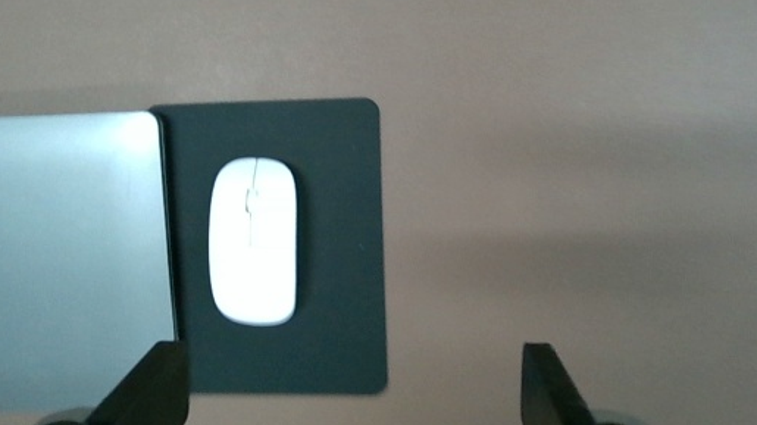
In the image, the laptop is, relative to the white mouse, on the left.
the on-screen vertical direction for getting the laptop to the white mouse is up
